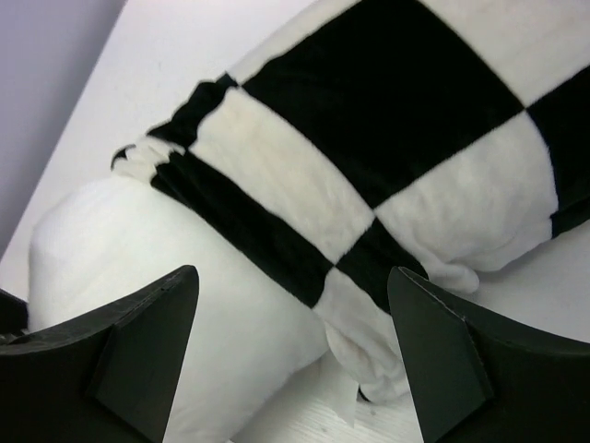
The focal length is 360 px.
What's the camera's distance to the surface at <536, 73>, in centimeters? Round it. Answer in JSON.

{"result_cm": 25}

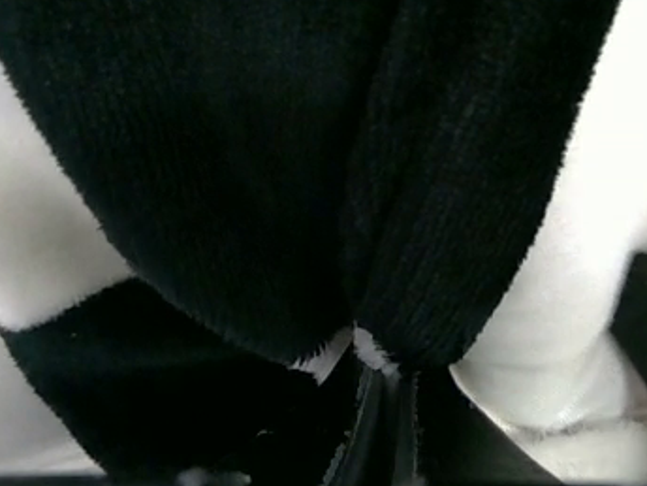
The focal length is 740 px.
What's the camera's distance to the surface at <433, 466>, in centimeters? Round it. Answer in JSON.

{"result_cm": 8}

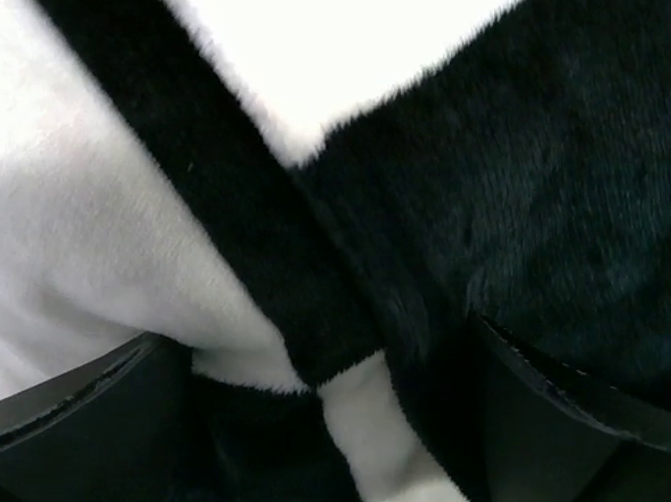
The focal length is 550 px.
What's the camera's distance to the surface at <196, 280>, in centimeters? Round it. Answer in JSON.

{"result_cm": 12}

